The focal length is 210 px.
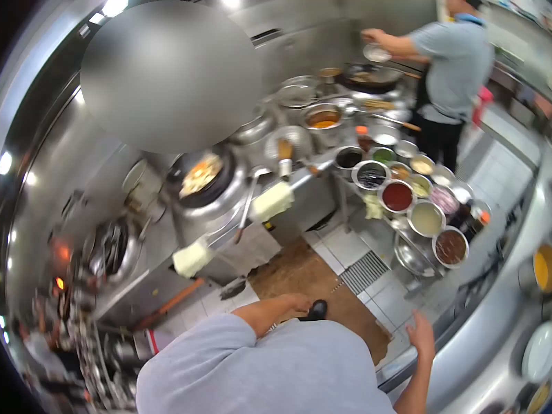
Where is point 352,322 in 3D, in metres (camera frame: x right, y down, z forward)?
(0.520, 0.817, 1.253)

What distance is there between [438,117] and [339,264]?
125.9cm

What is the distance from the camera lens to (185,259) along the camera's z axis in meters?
1.030

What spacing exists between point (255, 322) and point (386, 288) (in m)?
1.268

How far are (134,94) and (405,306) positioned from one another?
109.60 inches

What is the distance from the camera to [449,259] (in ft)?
1.825

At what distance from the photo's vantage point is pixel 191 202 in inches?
45.36

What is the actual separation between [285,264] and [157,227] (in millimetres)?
1063

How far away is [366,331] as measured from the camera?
1.185 metres

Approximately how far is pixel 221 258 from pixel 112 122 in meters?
1.529

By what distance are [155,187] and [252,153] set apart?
826mm

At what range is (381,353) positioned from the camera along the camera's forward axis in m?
1.080

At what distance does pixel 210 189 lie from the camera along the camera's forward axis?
1.149 metres

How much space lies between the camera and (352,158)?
1.068 m

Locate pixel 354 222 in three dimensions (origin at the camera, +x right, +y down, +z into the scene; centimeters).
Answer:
(59.9, 12.1, 154.3)

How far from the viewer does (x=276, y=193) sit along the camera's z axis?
1055mm

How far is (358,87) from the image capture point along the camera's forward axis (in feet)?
4.471

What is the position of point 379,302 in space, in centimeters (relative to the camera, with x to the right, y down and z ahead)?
(73.5, 70.2, 129.6)
